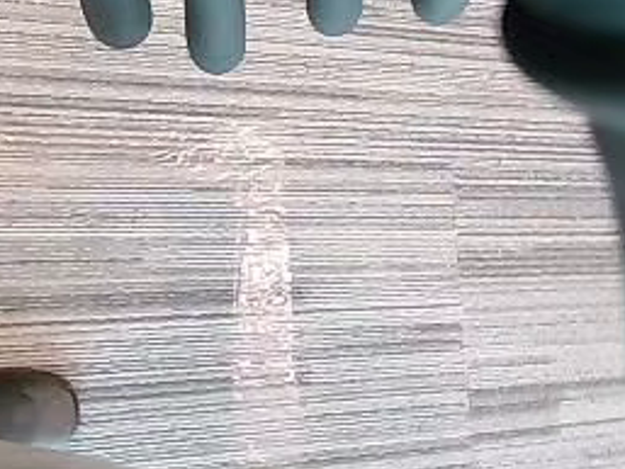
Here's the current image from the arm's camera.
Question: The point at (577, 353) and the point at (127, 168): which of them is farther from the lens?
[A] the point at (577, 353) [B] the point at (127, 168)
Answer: A

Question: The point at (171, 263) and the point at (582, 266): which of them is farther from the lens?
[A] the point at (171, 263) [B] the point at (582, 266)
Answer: B

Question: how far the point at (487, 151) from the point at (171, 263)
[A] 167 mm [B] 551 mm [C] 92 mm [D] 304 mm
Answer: D

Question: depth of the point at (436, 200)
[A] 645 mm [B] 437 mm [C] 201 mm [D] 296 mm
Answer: A

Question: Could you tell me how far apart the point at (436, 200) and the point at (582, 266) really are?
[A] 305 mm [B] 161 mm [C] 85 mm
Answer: B

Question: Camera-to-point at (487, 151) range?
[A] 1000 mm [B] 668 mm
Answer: B

